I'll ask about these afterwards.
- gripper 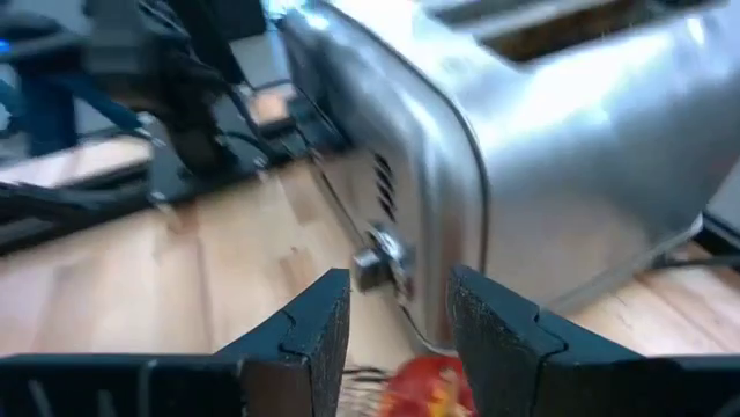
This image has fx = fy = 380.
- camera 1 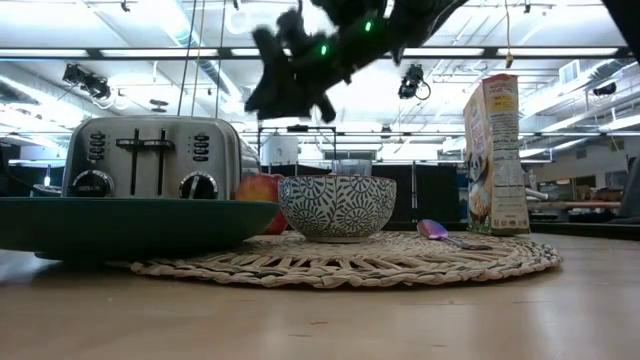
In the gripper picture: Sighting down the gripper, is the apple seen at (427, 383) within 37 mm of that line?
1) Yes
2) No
2
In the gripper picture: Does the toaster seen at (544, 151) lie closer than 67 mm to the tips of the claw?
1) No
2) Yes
1
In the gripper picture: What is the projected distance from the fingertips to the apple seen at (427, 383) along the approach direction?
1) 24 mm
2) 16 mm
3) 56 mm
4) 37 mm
4
